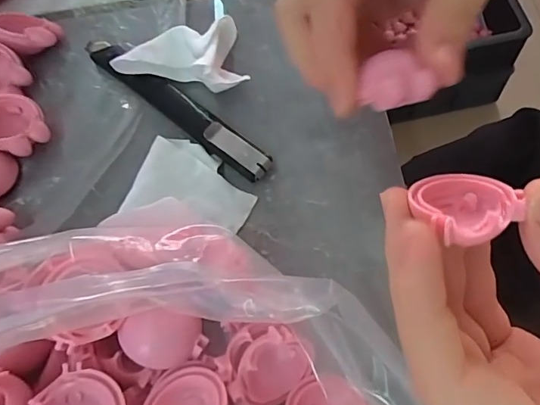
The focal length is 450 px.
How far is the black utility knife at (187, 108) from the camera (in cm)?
23.0
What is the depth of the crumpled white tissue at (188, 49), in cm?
23.6
